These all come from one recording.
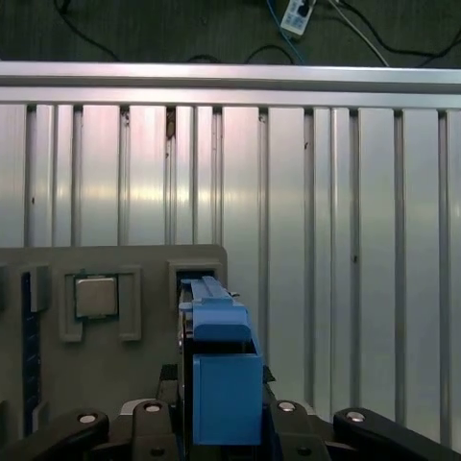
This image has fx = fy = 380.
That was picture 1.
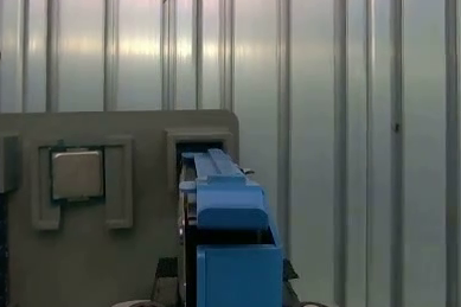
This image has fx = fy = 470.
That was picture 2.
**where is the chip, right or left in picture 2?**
Left.

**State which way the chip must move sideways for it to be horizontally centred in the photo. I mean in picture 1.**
Right.

